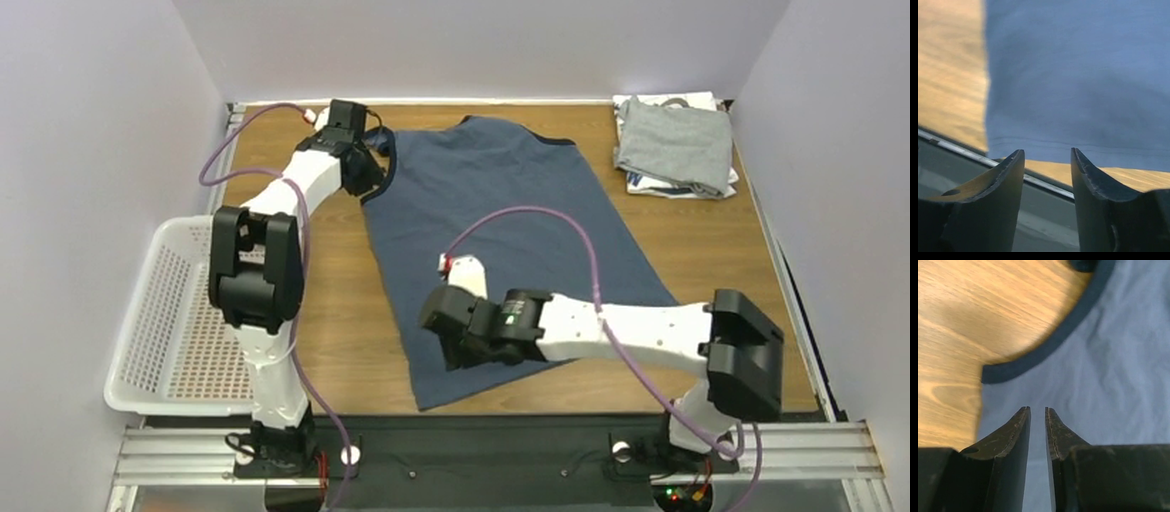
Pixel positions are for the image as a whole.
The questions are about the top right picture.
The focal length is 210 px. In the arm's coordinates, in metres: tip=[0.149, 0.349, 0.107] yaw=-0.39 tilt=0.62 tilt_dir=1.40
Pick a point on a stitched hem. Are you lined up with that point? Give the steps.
Stitched hem: pixel (1111, 151)
Spot straight below the gripper: (1061, 125)
Gap right in the image ≈ 0.055 m
Gap up in the image ≈ -0.029 m
Image right, in the arm's axes = (cos(yaw), sin(yaw)) = (cos(-0.39), sin(-0.39)) = (0.925, -0.380)
Image up, in the arm's axes = (-sin(yaw), cos(yaw)) = (0.380, 0.925)
Move = gap right × image right + gap up × image up = 0.055 × (0.925, -0.380) + (-0.029) × (0.380, 0.925) = (0.040, -0.048) m
Goal = tip + move = (0.149, 0.349) + (0.040, -0.048) = (0.189, 0.301) m
Length of the move = √(0.040² + (-0.048)²) = 0.062 m
Lined up (within 0.02 m)? 0.062 ≥ 0.02, so no
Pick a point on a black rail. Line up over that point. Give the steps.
Black rail: pixel (932, 157)
Spot straight below the gripper: (1061, 125)
Gap right in the image ≈ -0.169 m
Gap up in the image ≈ -0.049 m
Image right, in the arm's axes = (cos(yaw), sin(yaw)) = (cos(-0.39), sin(-0.39)) = (0.925, -0.380)
Image up, in the arm's axes = (-sin(yaw), cos(yaw)) = (0.380, 0.925)
Move = gap right × image right + gap up × image up = -0.169 × (0.925, -0.380) + (-0.049) × (0.380, 0.925) = (-0.175, 0.019) m
Goal = tip + move = (0.149, 0.349) + (-0.175, 0.019) = (-0.026, 0.368) m
Length of the move = √((-0.175)² + 0.019²) = 0.176 m
Lined up already (within 0.02 m)? 0.176 ≥ 0.02, so no
